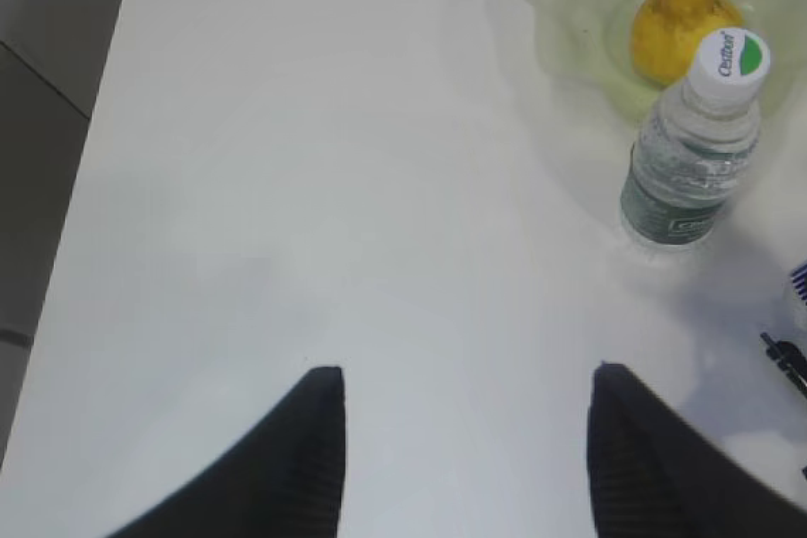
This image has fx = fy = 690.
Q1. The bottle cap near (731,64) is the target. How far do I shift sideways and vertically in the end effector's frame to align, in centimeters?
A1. right: 11.6 cm, up: 3.2 cm

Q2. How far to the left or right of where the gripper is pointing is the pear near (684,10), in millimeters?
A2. right: 142 mm

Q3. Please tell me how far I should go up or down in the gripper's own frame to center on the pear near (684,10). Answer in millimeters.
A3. up: 44 mm

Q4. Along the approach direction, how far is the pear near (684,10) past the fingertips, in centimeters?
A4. 36.6 cm

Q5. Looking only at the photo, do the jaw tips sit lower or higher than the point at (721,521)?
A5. higher

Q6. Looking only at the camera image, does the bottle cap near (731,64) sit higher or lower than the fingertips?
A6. higher

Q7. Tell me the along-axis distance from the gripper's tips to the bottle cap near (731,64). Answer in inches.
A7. 8.2 in

